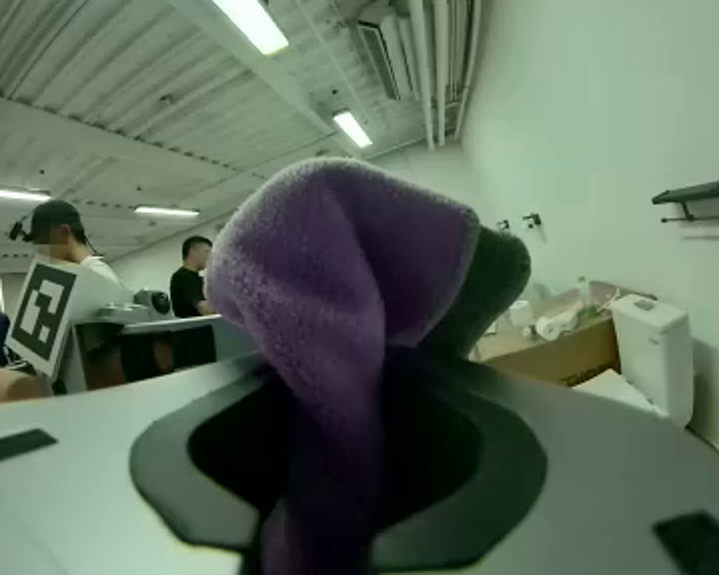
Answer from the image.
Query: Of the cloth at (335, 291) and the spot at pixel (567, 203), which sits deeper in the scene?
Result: The spot at pixel (567, 203).
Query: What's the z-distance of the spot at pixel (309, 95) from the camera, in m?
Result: Roughly 2.51 meters.
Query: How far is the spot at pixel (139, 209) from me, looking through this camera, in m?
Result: Roughly 3.50 meters.
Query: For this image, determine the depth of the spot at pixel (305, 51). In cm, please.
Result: Roughly 185 centimeters.
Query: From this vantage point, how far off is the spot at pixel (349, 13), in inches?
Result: Roughly 61 inches.
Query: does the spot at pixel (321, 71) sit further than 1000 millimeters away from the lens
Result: Yes.
